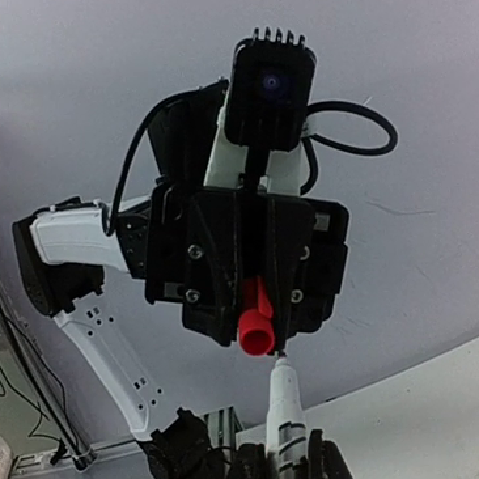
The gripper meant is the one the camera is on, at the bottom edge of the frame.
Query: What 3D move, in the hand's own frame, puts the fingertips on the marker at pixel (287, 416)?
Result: 0.2 cm to the left, 0.2 cm up, 1.2 cm forward
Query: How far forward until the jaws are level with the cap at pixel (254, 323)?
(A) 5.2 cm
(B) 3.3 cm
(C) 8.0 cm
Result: (A)
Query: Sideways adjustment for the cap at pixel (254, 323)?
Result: 1.2 cm to the left
